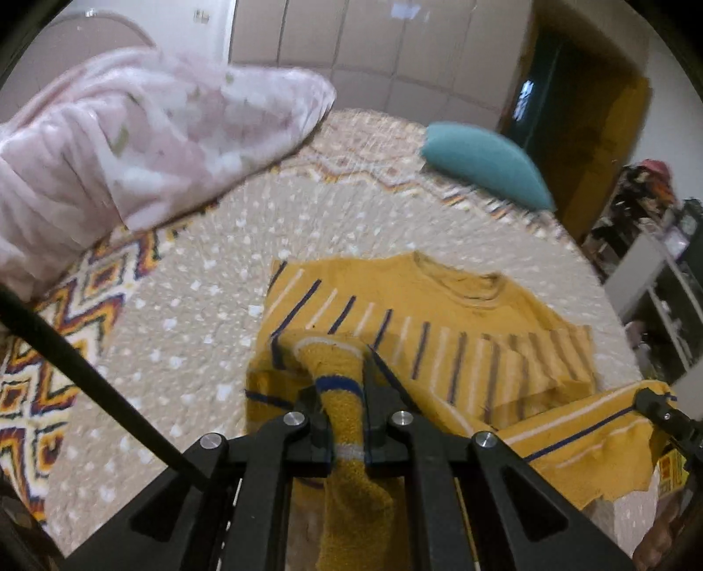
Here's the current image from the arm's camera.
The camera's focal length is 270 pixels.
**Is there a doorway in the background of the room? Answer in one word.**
Yes

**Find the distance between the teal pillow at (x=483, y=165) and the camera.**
Measured from the camera, the teal pillow at (x=483, y=165) is 0.594 m away.

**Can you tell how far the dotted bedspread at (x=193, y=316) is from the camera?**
The dotted bedspread at (x=193, y=316) appears at a camera distance of 0.247 m.

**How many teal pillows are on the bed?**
There is one teal pillow on the bed.

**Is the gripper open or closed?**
Closed on some fabric

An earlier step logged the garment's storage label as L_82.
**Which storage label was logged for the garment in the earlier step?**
The garment's storage label was L_82.

